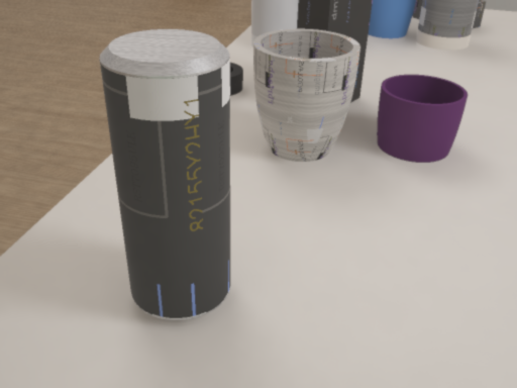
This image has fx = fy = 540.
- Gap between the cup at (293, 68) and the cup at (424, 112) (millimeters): 24
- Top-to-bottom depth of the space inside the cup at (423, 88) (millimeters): 47
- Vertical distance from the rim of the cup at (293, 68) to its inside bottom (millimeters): 81
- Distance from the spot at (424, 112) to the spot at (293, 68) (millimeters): 105
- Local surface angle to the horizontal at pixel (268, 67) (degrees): 89
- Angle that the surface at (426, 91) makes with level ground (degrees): 89
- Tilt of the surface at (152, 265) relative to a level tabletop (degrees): 90
